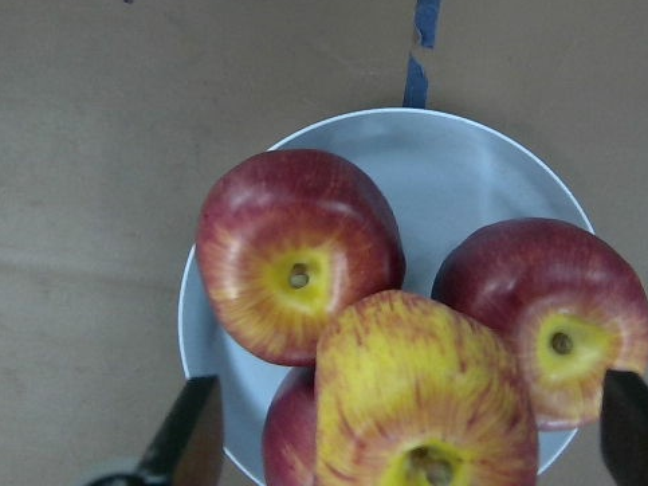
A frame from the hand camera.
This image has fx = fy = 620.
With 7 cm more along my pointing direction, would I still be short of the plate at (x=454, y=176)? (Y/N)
Y
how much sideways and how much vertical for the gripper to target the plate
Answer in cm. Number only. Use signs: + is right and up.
(2.6, 4.2)
